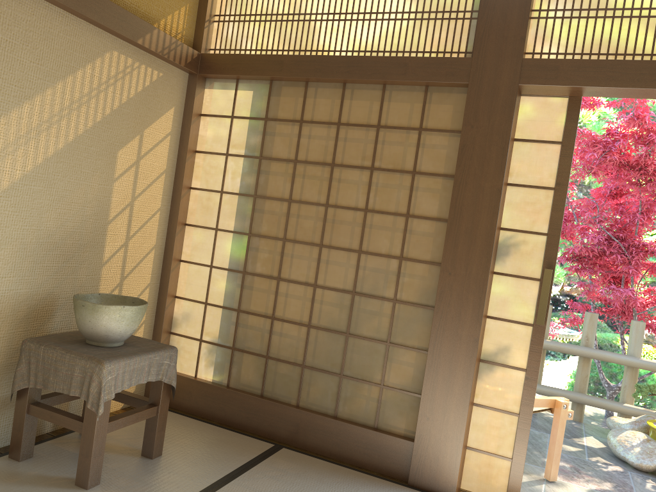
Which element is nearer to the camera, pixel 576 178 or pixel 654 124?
pixel 654 124

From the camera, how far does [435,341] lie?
10.2 ft

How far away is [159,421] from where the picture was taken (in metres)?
2.98

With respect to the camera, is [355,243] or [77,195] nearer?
[77,195]

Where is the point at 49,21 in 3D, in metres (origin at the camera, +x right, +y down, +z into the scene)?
(-1.37, -1.10, 2.78)

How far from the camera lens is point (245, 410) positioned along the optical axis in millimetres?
3592

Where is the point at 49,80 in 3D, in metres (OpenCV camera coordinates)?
(-1.39, -0.83, 2.83)

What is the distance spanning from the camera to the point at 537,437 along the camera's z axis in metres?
4.67

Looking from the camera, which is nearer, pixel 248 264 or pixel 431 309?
pixel 431 309

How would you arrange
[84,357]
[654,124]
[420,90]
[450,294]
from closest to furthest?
[84,357] < [450,294] < [420,90] < [654,124]

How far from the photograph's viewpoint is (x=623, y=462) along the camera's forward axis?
14.3ft

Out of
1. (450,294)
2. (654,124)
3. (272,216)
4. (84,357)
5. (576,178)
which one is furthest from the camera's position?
(576,178)

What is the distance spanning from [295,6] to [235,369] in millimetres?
2358

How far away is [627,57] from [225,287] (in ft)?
8.69

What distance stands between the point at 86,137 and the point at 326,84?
1.43 meters

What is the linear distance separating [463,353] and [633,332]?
2.99 m

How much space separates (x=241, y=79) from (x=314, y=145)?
707 mm

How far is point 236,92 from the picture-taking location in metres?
3.74

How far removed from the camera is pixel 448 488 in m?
3.05

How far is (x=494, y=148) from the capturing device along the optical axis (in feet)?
9.87

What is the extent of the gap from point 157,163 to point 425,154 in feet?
5.55

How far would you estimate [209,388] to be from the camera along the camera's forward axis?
370 centimetres

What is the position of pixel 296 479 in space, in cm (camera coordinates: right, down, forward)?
(-17, 123, 299)
